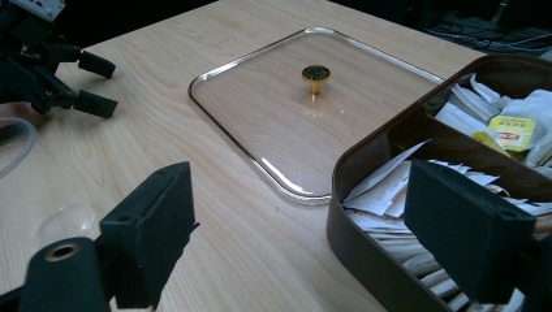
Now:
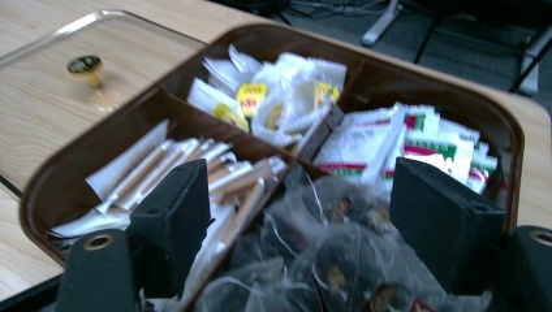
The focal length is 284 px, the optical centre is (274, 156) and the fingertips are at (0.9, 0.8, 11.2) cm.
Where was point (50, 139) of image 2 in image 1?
[283, 134]
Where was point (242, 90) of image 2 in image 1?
[496, 120]
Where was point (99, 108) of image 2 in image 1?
[319, 113]
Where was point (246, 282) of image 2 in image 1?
out of view
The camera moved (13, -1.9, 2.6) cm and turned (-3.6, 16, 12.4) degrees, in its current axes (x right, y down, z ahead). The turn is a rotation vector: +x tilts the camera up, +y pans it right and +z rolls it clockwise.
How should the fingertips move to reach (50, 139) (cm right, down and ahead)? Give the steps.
Same point in image 1: (283, 134)
Lens distortion: small
Corrected for the turn = (283, 134) rotated by (3.6, -16, -12.4) degrees = (195, 122)
Disparity in x = 195 - 50 = 145 px
Pixels from centre = 195 - 274 = -79 px
Depth = (focal length · move right - pixels from centre · move ahead) / disparity = (284 · 13 - (-79) · 2.6) / 145 = (3692 - (-205.4)) / 145 = 3897.4 / 145 = 26.9 cm
Right of the camera ≈ -21.6 cm
Down from the camera ≈ -1.7 cm
Offset = (right, down, depth) - fingertips = (-21.6, -1.7, 26.9) - (0.9, 0.8, 11.2) = (-22.5, -2.5, 15.7) cm
Is that point where the fingertips would close? no
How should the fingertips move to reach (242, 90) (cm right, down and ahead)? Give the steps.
Same point in image 1: (496, 120)
Lens distortion: small
Corrected for the turn = (496, 120) rotated by (3.6, -16, -12.4) degrees = (379, 76)
Disparity in x = 379 - 242 = 137 px
Pixels from centre = 379 - 274 = 105 px
Depth = (focal length · move right - pixels from centre · move ahead) / disparity = (284 · 13 - 105 · 2.6) / 137 = (3692 - 273) / 137 = 3419 / 137 = 25.0 cm
Right of the camera = (x - centre x) · depth / focal length = (242 - 274) · 25.0 / 284 = -2.8 cm
Down from the camera = (y - centre y) · depth / focal length = (90 - 156) · 25.0 / 284 = -5.8 cm
Offset = (right, down, depth) - fingertips = (-2.8, -5.8, 25.0) - (0.9, 0.8, 11.2) = (-3.7, -6.6, 13.8) cm
Is that point where the fingertips would close? no
